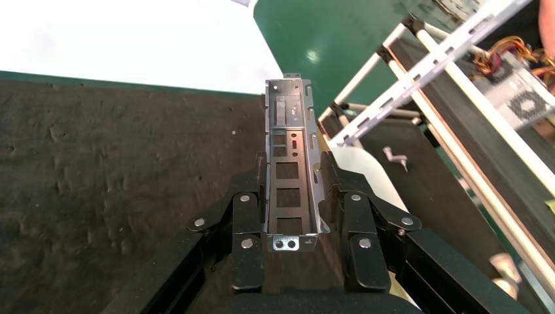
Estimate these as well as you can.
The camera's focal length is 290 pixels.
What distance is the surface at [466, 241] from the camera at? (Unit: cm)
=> 108.5 centimeters
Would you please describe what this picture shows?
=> A black gripper holds a slotted bracket-like part over a dark surface, with a white panel, a green floor and a rack holding parts and coloured wires in the background.
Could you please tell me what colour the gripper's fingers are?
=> Mostly black
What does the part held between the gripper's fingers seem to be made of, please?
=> It seems to be made of thin sheet metal.
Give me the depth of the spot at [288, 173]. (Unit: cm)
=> 16.5 centimeters
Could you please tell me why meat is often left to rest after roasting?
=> Resting helps the meat keep more of its juices when it is sliced.
